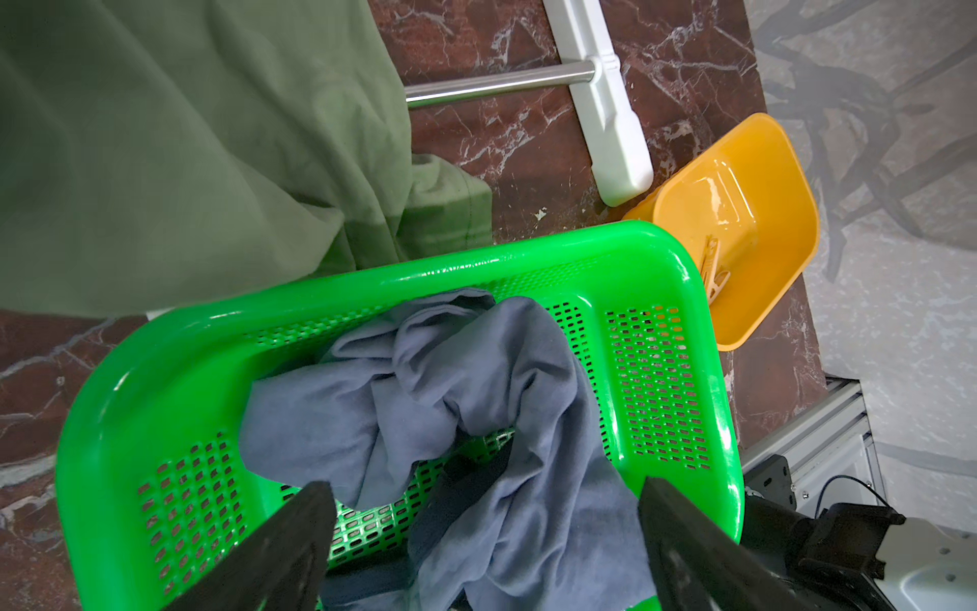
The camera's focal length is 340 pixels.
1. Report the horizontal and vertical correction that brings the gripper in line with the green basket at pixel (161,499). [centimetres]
left: 15.2 centimeters, down: 6.0 centimeters
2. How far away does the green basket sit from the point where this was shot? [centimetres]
15.9 centimeters
